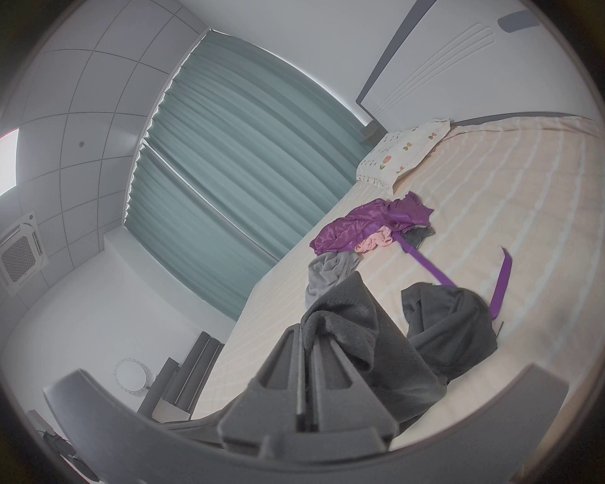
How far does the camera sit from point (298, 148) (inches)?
56.7 inches
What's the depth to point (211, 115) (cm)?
132.4 centimetres
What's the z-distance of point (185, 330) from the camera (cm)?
205.3 centimetres
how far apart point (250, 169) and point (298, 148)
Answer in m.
0.530 metres
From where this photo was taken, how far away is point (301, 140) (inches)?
55.4 inches
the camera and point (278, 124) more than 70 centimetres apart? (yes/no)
Yes
